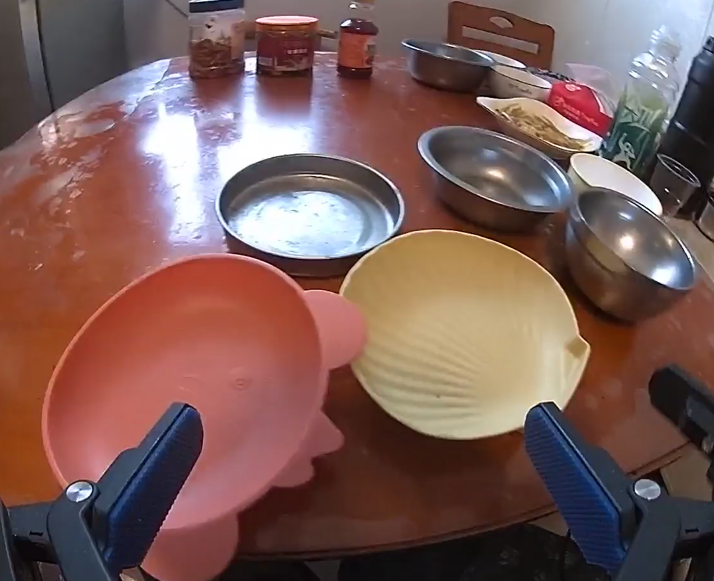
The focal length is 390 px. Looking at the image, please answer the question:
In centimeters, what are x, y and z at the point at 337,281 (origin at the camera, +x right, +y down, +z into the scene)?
(-1.3, -0.6, 26.5)

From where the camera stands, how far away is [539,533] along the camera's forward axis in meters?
0.280

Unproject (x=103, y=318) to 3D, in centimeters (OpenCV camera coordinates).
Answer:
(-13.3, 1.5, 17.5)

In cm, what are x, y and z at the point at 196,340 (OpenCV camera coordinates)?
(-8.5, 2.6, 19.6)

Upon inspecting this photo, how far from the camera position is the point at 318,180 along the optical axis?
1.126 ft

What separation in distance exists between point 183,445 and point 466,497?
134mm

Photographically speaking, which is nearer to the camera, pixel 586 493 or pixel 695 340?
pixel 586 493

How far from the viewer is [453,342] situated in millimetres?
230

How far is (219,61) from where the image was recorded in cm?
54.6

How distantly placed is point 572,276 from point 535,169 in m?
0.140

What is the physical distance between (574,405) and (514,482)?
0.215ft

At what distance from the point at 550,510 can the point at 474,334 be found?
0.117 meters

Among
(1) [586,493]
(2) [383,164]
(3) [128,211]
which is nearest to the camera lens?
(1) [586,493]

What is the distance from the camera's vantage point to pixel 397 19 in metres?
1.220

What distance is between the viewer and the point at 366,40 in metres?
0.546

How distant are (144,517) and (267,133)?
1.486 ft

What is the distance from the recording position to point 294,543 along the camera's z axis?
14.6 centimetres

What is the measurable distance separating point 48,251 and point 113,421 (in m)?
0.233

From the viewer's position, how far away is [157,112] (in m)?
0.500

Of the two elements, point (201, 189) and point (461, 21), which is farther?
point (461, 21)

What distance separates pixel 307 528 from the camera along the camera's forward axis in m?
0.152

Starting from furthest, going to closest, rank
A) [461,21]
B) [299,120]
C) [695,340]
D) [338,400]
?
[461,21] > [299,120] > [695,340] > [338,400]

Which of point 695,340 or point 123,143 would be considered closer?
point 695,340
